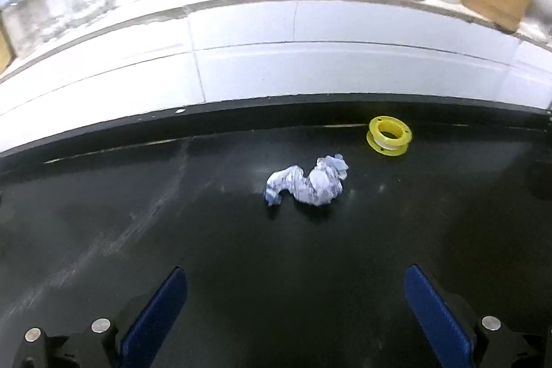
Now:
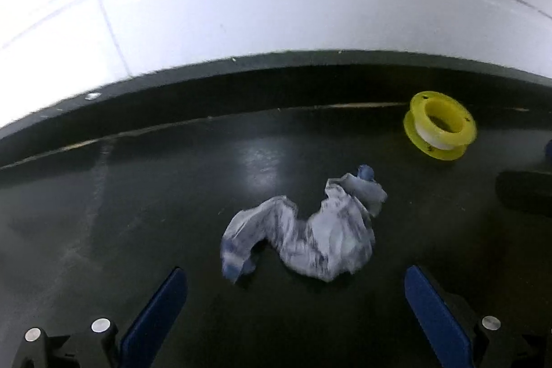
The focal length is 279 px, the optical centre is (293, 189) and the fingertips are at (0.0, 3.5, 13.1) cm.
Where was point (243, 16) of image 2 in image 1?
[275, 74]
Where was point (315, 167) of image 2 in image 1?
[313, 158]
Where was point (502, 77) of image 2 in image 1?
[441, 103]
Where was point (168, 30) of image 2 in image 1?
[233, 78]
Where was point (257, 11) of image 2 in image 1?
[283, 72]
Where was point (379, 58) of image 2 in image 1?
[352, 98]
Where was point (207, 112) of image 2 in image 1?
[251, 127]
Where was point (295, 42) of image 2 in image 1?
[303, 89]
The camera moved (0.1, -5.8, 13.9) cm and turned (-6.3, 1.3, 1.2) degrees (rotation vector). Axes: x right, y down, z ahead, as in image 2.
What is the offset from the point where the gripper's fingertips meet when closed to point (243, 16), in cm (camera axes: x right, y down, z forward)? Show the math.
Match in image 1: (275, 74)
Lens distortion: too large to triangulate
Depth ≈ 14.9 cm
Right of the camera ≈ -3.1 cm
Down from the camera ≈ -10.9 cm
From the fingertips = (right, down, depth) − fingertips = (-3.1, -10.9, 14.9) − (0.0, 3.5, 13.1) = (-3.1, -14.4, 1.8) cm
Would closing now pinch that exact spot? no
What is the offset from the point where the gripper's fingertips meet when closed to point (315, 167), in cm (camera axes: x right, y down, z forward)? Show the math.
Match in image 1: (313, 158)
Lens distortion: small
With the camera's turn undone = (313, 158) rotated by (6.3, -1.3, -1.2) degrees = (306, 126)
Parallax in y = 126 − 167 = -41 px
Pixels from centre = 126 − 189 = -63 px
Depth = (focal length × move down − pixels from centre × move ahead) / parallax = (279 × (-5.8) − (-63) × 13.9) / (-41) = (-1618.2 − (-875.7)) / (-41) = -742.5 / (-41) = 18.1 cm
Right of the camera = (x − centre x) × depth / focal length = (315 − 293) × 18.1 / 279 = 1.4 cm
Down from the camera = (y − centre y) × depth / focal length = (167 − 189) × 18.1 / 279 = -1.4 cm
From the fingertips = (right, down, depth) − fingertips = (1.4, -1.4, 18.1) − (0.0, 3.5, 13.1) = (1.4, -4.9, 5.0) cm
Would closing now pinch that exact spot? no
